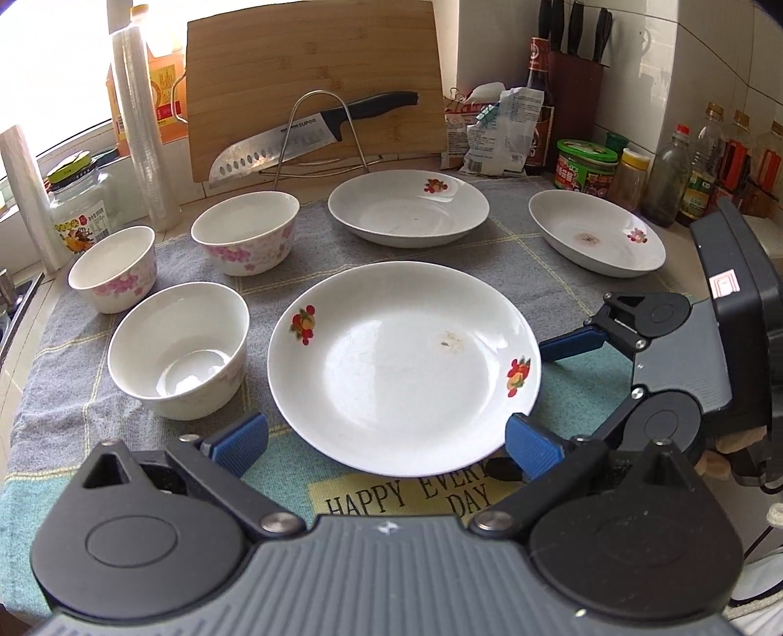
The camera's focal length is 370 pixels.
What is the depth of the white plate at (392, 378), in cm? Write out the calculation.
Physical size ≈ 17.3 cm
Edges: (267, 369), (540, 369)
Size in the image = 540 - 267 = 273 px
Distance from the camera = focal length · physical size / size in the image = 370 · 17.3 / 273 = 23.4 cm
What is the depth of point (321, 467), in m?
0.208
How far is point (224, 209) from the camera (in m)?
0.353
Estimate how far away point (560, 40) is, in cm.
44.8
